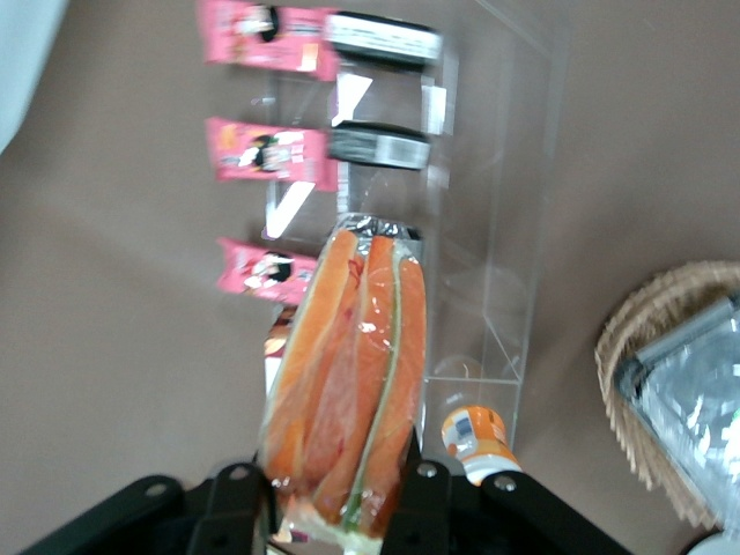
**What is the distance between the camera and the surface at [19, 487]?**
about 62.4 centimeters

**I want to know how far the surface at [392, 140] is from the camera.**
about 31.6 centimeters

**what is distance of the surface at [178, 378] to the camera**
about 55.3 centimeters

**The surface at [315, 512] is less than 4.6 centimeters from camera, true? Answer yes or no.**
no

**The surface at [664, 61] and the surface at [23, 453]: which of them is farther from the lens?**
the surface at [23, 453]

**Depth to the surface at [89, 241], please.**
about 51.1 centimeters

